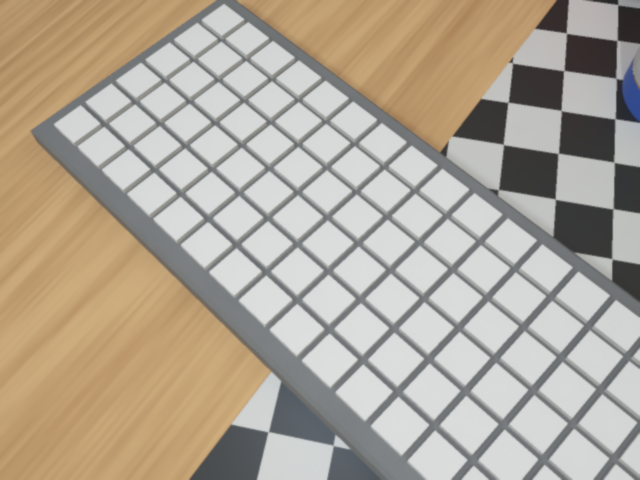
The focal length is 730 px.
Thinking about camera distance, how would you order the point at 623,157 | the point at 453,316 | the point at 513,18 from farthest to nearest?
the point at 513,18, the point at 623,157, the point at 453,316

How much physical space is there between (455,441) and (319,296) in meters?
0.080

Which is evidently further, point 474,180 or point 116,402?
point 474,180

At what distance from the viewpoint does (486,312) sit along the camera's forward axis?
30.4 cm

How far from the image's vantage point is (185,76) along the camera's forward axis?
36.6cm

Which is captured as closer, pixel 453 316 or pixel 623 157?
pixel 453 316

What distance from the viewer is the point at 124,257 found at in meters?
0.337

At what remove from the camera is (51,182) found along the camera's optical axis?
0.357 metres

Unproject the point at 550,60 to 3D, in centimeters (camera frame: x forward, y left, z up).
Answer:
(39.1, -12.4, 9.7)

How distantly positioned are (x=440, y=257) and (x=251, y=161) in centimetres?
9.9

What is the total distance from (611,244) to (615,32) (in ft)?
0.441

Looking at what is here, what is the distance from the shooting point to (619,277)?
1.083 feet

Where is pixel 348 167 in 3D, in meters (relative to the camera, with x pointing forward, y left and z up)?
(0.339, -0.013, 0.034)

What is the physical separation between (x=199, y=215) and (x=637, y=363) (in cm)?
19.6

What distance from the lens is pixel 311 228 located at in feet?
1.068

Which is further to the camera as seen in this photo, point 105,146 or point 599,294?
point 105,146

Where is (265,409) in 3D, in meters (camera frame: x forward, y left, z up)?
(0.303, 0.023, -0.071)

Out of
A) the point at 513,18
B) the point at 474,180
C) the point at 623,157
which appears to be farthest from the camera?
the point at 513,18

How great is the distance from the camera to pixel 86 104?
14.25 inches

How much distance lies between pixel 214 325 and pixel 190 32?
0.159 metres

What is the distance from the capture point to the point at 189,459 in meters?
0.294

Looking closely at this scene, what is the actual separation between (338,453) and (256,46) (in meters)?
0.207

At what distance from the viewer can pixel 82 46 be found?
0.399 meters
